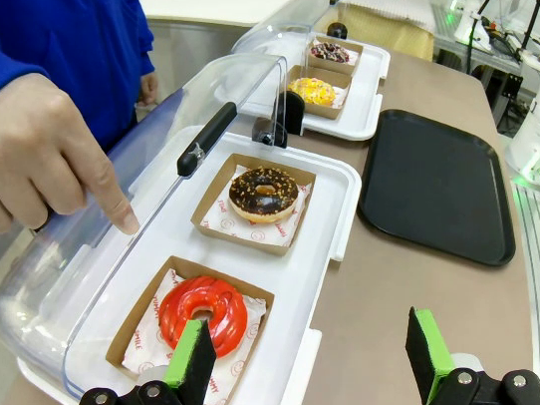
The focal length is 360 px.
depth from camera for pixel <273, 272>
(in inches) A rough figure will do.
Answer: 17
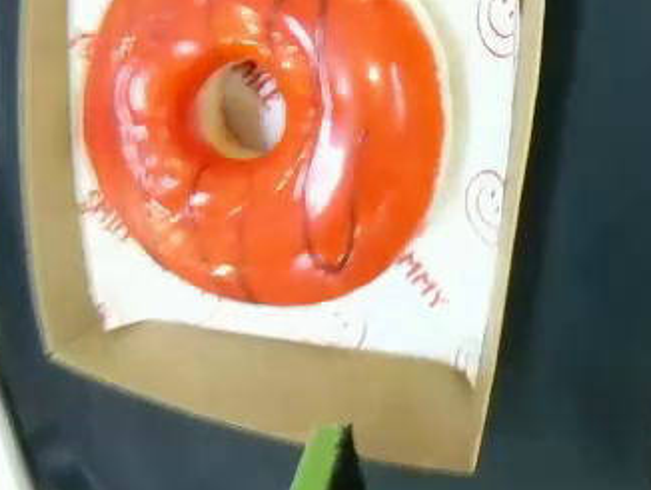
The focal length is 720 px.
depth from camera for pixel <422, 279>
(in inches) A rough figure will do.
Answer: 7
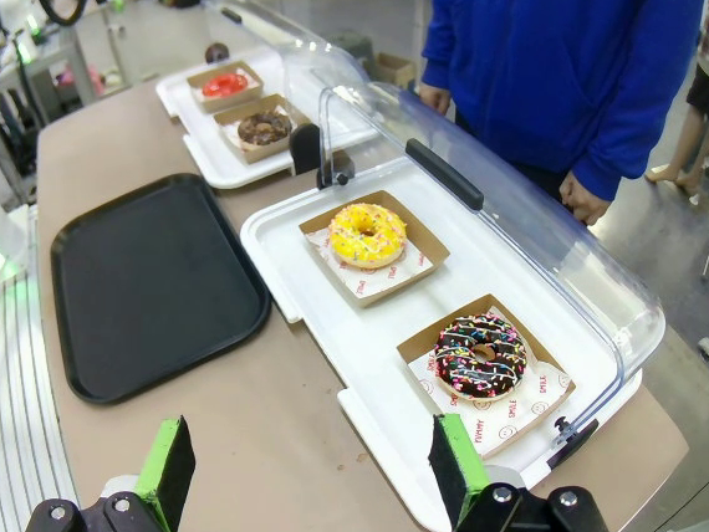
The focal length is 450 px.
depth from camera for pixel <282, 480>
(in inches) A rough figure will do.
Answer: 15
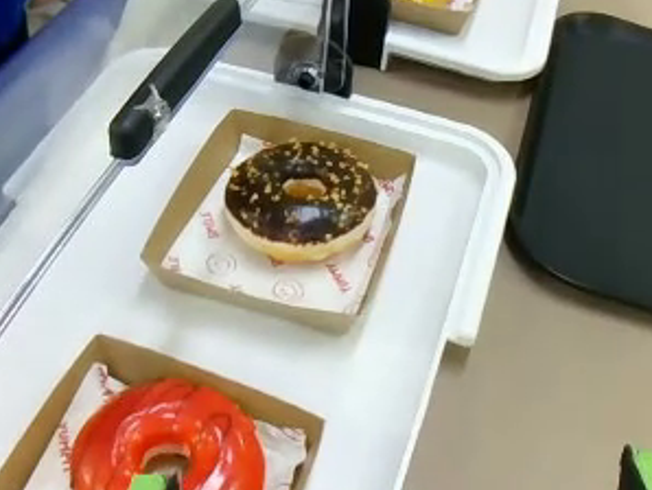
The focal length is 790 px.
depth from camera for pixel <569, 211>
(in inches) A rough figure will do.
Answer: 21
